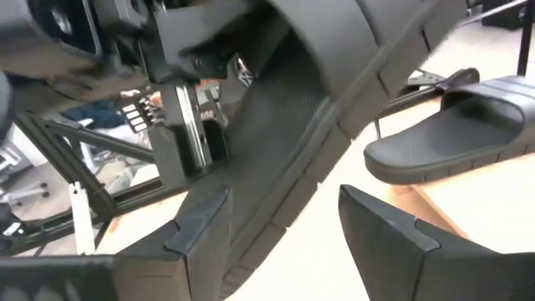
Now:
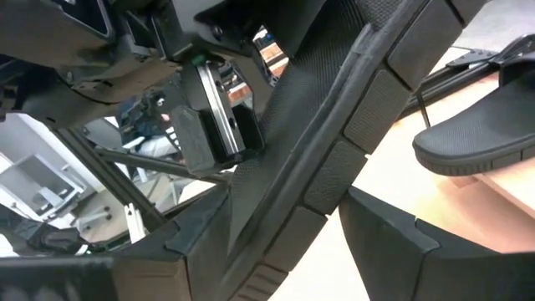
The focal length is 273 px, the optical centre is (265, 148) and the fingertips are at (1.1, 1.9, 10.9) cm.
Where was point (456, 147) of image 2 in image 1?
[401, 159]
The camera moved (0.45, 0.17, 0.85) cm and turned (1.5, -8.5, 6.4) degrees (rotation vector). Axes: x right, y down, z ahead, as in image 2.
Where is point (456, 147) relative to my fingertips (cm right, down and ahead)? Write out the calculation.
In image 1: (401, 159)
Lens distortion: small
Corrected for the turn = (401, 159) rotated by (-1.5, 8.5, -6.4) degrees = (457, 148)
Disparity in x = 457 - 456 = 1 px, too small to triangulate
Depth by eye ~ 27.4 cm
Right of the camera ~ 19.5 cm
Down from the camera ~ -0.1 cm
From the fingertips = (right, down, depth) - fingertips = (19.5, -0.1, 27.4) - (1.1, 1.9, 10.9) = (18.4, -2.0, 16.5) cm
Between the fingers? no
